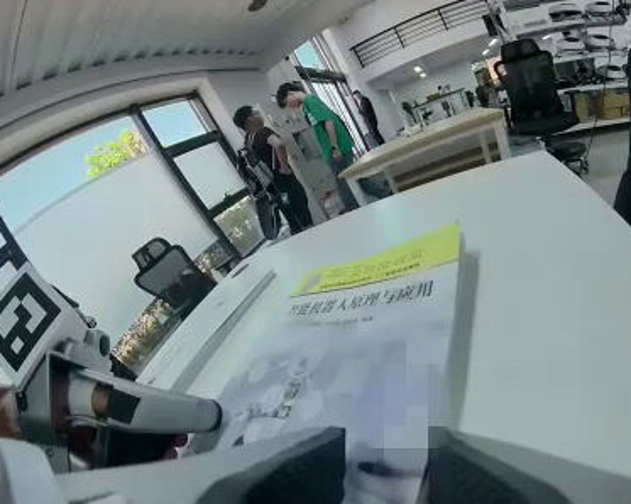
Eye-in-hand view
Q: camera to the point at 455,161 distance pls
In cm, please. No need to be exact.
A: 285 cm.
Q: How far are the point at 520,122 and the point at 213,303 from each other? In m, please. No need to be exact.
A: 2.41 m.
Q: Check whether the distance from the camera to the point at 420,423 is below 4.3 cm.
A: No.
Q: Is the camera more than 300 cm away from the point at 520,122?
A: No.
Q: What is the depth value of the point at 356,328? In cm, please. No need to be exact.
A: 15 cm.
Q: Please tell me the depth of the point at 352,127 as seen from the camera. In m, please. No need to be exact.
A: 6.27 m.
